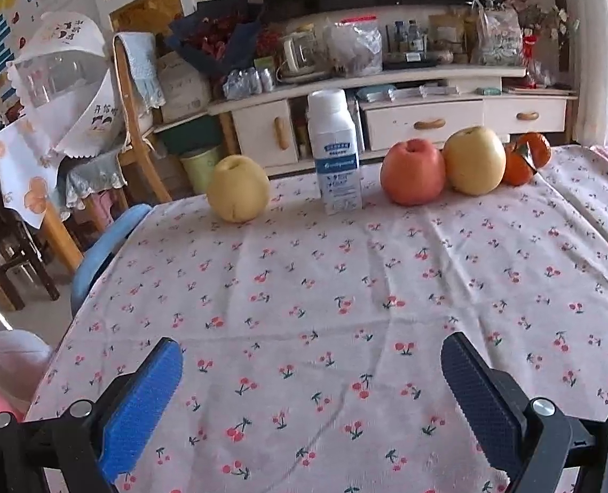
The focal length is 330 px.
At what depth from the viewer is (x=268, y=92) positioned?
1221 mm

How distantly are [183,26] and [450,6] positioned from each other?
126.5 cm

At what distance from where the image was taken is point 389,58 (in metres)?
1.214

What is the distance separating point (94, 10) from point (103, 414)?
2035mm

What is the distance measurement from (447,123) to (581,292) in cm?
126.6

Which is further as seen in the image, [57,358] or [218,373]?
[57,358]

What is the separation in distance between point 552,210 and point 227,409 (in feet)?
1.239

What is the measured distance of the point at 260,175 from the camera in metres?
0.380

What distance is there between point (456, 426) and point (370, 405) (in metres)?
0.056

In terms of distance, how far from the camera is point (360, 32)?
1.074m

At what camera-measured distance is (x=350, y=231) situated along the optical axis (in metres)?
0.339

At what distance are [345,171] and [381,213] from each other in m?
0.061

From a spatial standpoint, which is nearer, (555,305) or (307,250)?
(555,305)

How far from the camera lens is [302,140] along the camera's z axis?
54.16 inches

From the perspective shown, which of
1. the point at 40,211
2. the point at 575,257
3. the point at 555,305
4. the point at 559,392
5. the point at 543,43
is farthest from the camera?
the point at 543,43

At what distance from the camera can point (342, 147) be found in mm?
327

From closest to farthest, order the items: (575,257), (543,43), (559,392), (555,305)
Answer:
(559,392) → (555,305) → (575,257) → (543,43)

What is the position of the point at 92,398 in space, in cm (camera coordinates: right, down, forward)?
(-18.6, 13.2, 21.9)

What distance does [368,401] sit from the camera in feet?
0.617

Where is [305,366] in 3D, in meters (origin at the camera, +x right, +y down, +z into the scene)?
(0.001, 0.085, 0.221)

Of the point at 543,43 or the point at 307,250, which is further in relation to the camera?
the point at 543,43

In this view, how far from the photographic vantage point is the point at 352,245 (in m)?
0.320

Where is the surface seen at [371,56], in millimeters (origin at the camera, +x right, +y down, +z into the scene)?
(265, -761, 1134)
